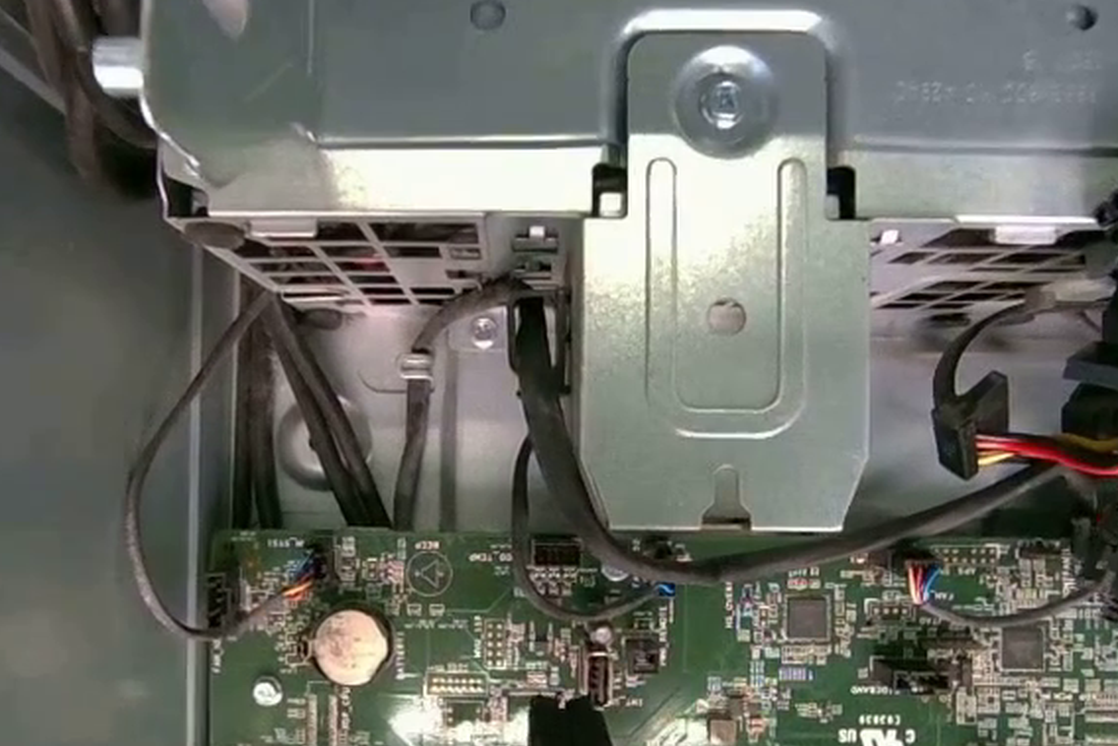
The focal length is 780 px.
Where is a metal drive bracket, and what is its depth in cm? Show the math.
Location: (723, 298)
Endpoints: (718, 518), (725, 35)
Size in the image = √((725 − 718)² + (518 − 35)²) = 483 px
Physical size ≈ 8.1 cm
Depth = focal length × physical size ÷ size in the image = 780 × 8.1 ÷ 483 = 13.1 cm
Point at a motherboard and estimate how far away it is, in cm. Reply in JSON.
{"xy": [806, 687], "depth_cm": 21.2}
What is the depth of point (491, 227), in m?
0.143
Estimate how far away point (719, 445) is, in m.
0.131
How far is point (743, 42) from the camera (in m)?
0.129
